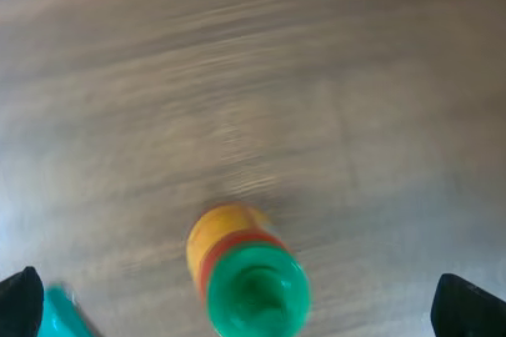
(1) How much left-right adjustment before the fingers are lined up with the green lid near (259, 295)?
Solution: Looks like 0.008m right.
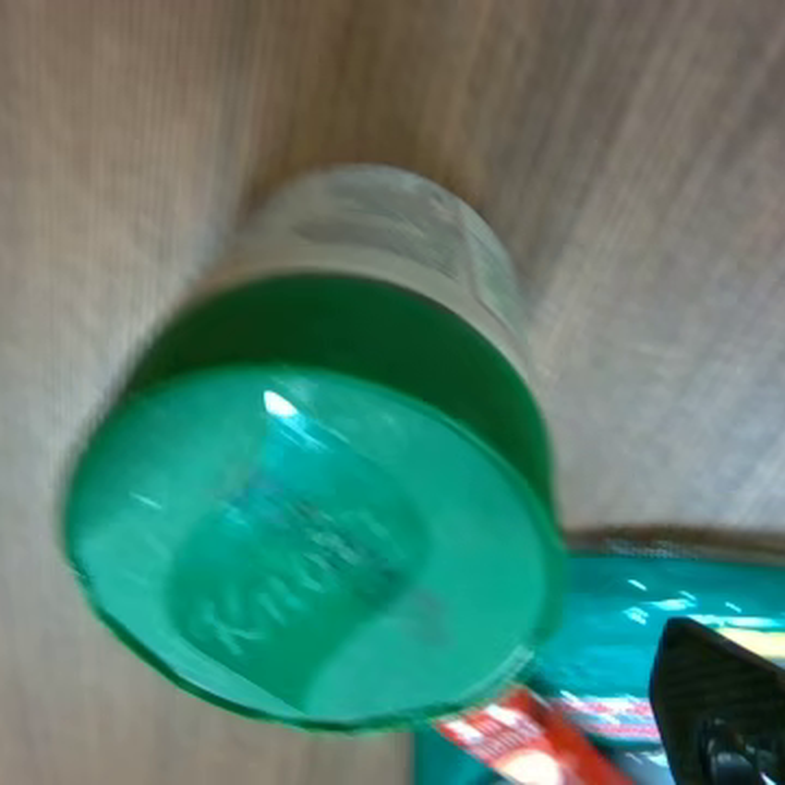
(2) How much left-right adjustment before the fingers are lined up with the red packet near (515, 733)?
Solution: Looks like 0.056m right.
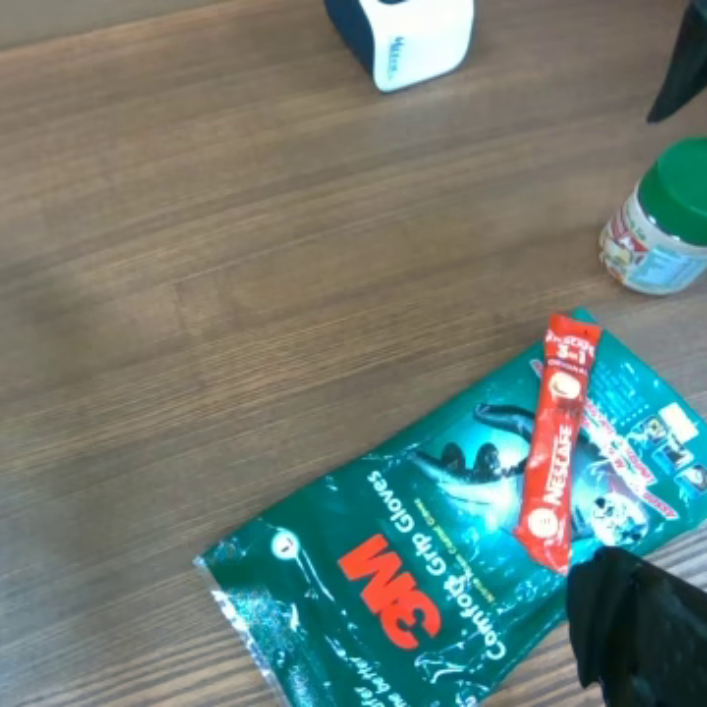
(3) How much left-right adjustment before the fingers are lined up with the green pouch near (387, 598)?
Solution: Looks like 0.055m right.
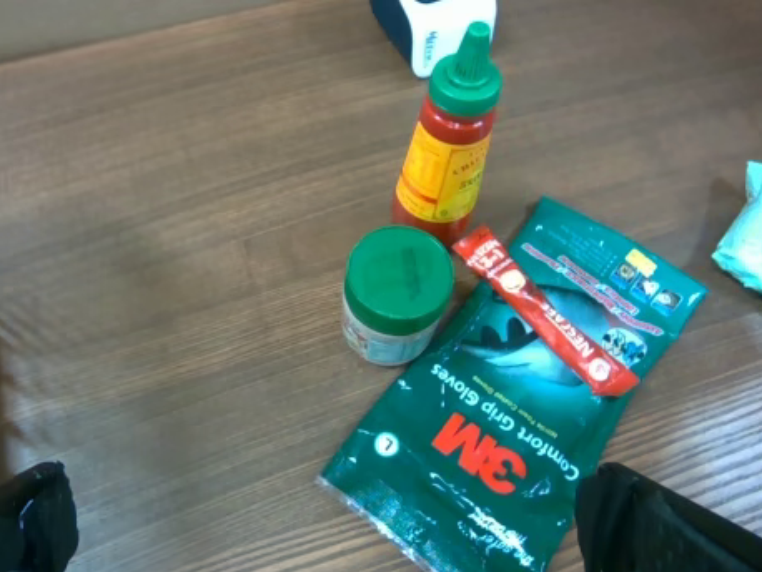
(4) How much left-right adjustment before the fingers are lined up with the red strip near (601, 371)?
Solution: Looks like 0.184m right.
